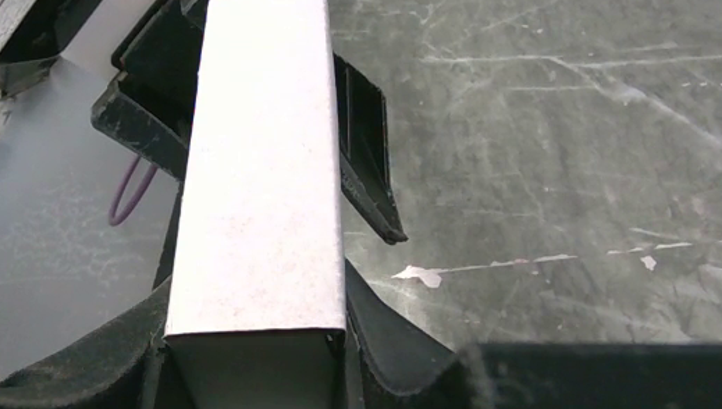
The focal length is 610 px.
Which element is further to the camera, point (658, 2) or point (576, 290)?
point (658, 2)

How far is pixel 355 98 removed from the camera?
269 mm

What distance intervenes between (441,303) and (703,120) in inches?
7.58

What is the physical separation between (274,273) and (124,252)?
0.510m

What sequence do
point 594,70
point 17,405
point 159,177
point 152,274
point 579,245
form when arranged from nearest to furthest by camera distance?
point 17,405 < point 579,245 < point 594,70 < point 152,274 < point 159,177

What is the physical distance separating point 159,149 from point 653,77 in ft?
1.075

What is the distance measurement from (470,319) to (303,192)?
0.303m

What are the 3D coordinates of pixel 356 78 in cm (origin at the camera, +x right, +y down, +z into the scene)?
(-0.3, -5.6, 27.1)

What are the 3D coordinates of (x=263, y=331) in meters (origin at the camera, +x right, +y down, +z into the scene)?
(-0.014, 0.018, 0.084)

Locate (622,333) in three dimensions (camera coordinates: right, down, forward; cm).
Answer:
(13.9, 6.9, 34.2)

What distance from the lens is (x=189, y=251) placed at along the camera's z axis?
0.090 meters

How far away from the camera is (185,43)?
0.236 meters

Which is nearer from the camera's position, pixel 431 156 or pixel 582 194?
pixel 582 194

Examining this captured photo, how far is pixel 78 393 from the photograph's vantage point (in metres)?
0.059

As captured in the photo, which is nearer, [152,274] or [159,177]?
[152,274]

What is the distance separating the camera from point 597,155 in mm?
403

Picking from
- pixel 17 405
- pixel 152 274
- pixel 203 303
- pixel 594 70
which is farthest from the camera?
pixel 152 274

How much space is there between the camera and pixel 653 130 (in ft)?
1.299

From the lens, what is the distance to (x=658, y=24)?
434mm

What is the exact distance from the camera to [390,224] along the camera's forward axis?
0.238 metres

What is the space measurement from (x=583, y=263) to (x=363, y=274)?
14.3 cm

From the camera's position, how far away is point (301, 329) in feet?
0.273

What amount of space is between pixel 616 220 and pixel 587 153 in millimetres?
52
